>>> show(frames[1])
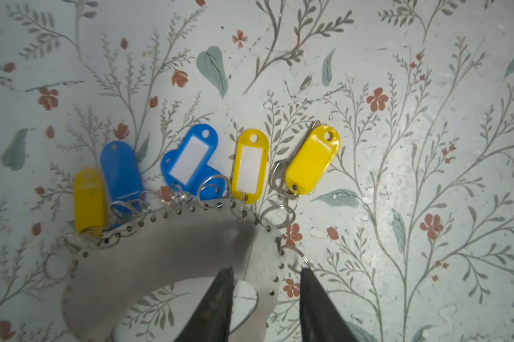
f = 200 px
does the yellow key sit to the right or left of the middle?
left
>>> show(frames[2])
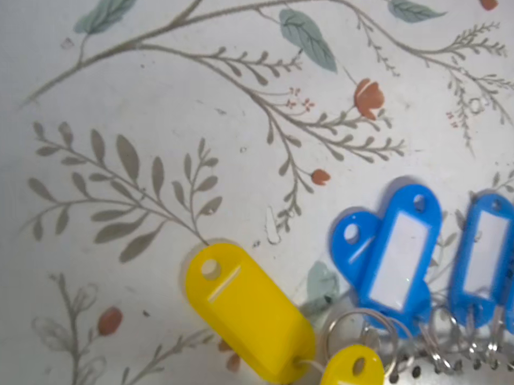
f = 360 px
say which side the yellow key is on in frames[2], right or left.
right
